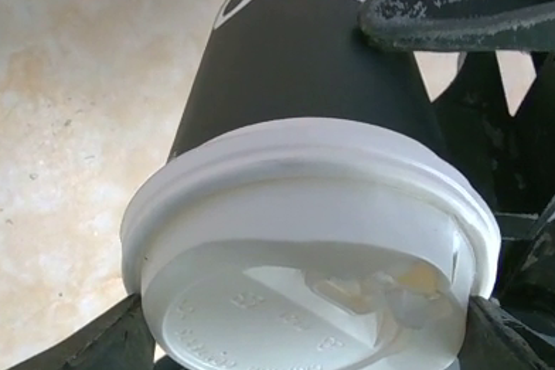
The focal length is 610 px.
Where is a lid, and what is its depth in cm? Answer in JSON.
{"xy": [310, 237], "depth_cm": 11.8}
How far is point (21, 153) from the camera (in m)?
0.27
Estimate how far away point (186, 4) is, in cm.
30.3
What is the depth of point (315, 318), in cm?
13.6
